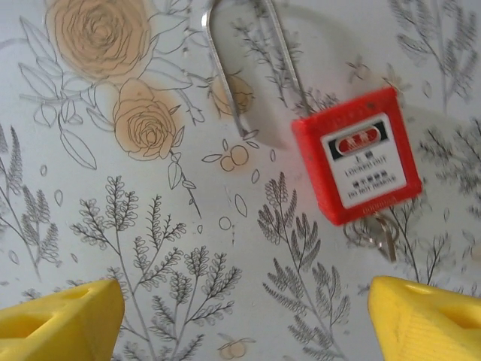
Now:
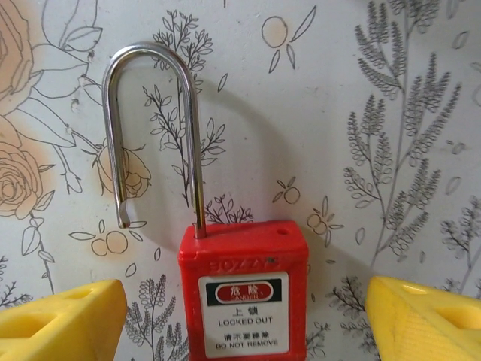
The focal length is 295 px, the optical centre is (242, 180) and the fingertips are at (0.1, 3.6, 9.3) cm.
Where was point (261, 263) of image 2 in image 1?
[364, 110]
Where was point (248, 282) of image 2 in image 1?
[358, 131]
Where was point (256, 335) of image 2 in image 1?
[377, 176]
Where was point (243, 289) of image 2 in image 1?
[357, 138]
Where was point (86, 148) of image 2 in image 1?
[200, 84]
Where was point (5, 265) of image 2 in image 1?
[160, 202]
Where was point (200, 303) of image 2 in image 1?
[327, 161]
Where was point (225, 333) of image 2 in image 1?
[353, 181]
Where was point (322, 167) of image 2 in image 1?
[379, 41]
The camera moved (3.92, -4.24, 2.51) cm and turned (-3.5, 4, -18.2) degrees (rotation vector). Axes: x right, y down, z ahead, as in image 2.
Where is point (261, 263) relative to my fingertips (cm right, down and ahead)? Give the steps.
In image 1: (364, 110)
Lens distortion: small
Without the rotation = (364, 110) rotated by (3.5, -4, 18.2) degrees = (360, 131)
Parallax in y = 131 − 263 = -132 px
Pixels from centre = 131 − 180 = -49 px
Depth = (focal length × move down − pixels from centre × move ahead) ÷ parallax = (295 × (-4.24) − (-49) × 2.51) ÷ (-132) = (-1250.8 − (-122.99)) ÷ (-132) = -1127.81 ÷ (-132) = 8.5 cm
Right of the camera = (x − centre x) × depth ÷ focal length = (261 − 242) × 8.5 ÷ 295 = 0.5 cm
Down from the camera = (y − centre y) × depth ÷ focal length = (263 − 180) × 8.5 ÷ 295 = 2.4 cm
From the fingertips = (right, down, depth) − fingertips = (0.5, 2.4, 8.5) − (0.1, 3.6, 9.3) = (0.4, -1.2, -0.8) cm
Would closing now pinch that exact spot? maybe
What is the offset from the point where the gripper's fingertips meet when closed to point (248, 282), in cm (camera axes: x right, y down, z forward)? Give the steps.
In image 1: (358, 131)
Lens distortion: small
Without the rotation = (358, 131) rotated by (3.5, -4, 18.2) degrees = (348, 149)
Parallax in y = 149 − 282 = -133 px
Pixels from centre = 149 − 180 = -31 px
Depth = (focal length × move down − pixels from centre × move ahead) ÷ parallax = (295 × (-4.24) − (-31) × 2.51) ÷ (-133) = (-1250.8 − (-77.81)) ÷ (-133) = -1172.99 ÷ (-133) = 8.8 cm
Right of the camera = (x − centre x) × depth ÷ focal length = (248 − 242) × 8.8 ÷ 295 = 0.2 cm
Down from the camera = (y − centre y) × depth ÷ focal length = (282 − 180) × 8.8 ÷ 295 = 3.0 cm
From the fingertips = (right, down, depth) − fingertips = (0.2, 3.0, 8.8) − (0.1, 3.6, 9.3) = (0.1, -0.6, -0.5) cm
Would closing now pinch that exact spot? yes
